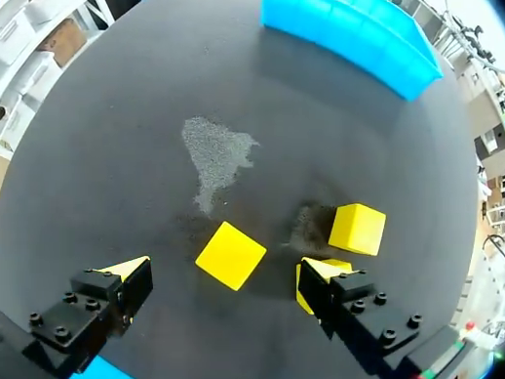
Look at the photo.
Query: Estimate how far from the lens the yellow cube at (232, 255) is. I need it in meters. Leave out the unit.
Result: 0.111
Query: Determine whether the yellow cube at (232, 255) is narrower than 0.02m. (yes/no)
Result: No.
